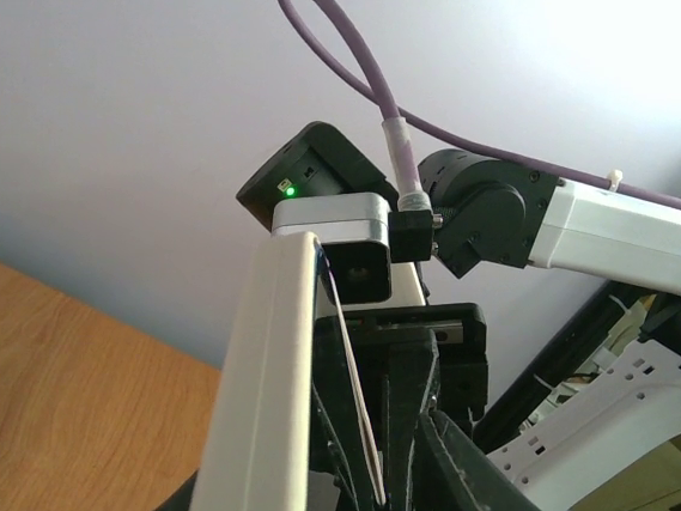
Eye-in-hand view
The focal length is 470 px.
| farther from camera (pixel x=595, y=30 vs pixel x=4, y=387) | Pixel x=595, y=30. |
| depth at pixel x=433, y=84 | 55cm. |
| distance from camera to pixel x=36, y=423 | 37cm. |
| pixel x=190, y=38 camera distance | 51cm. |
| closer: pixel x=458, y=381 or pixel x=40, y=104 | Pixel x=458, y=381. |
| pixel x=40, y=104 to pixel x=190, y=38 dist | 18cm. |
